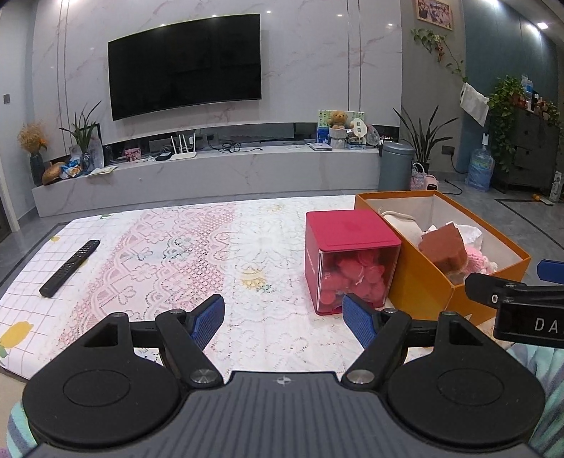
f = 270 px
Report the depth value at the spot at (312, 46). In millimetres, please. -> It's roughly 1608 mm from the lens.
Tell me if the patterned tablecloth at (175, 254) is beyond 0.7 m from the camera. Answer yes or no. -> No.
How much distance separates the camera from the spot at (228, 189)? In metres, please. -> Maybe 1.854 m.
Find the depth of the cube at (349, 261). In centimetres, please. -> 33.5 cm.
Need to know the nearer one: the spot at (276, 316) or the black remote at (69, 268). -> The spot at (276, 316) is closer to the camera.
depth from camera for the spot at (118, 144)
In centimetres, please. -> 185.6 cm or so.
